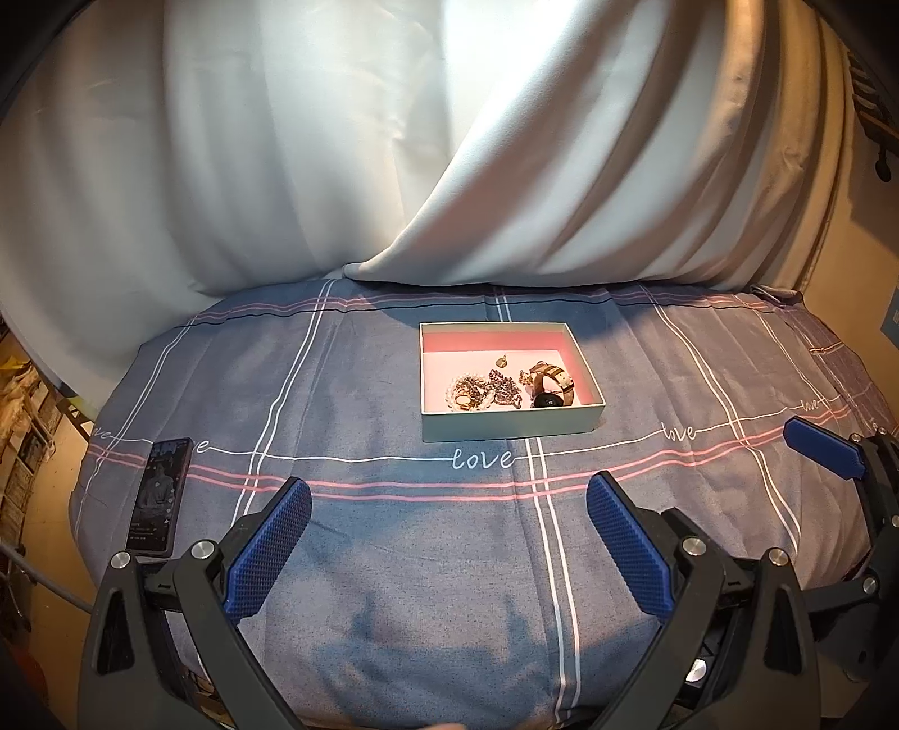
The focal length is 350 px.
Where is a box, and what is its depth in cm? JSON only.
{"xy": [454, 348], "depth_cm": 46.8}
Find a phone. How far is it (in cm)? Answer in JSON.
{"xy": [173, 457], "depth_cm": 32.0}
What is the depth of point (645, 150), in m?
0.344
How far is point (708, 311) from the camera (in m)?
0.546
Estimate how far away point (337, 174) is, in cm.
40.6
